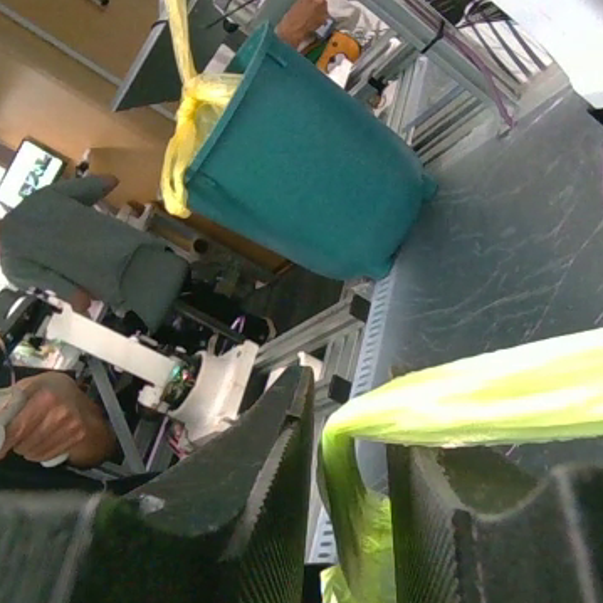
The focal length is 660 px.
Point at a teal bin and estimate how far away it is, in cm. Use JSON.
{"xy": [301, 172], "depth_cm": 74.9}
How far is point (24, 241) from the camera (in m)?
2.674
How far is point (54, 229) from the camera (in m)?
2.758
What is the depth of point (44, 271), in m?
2.708
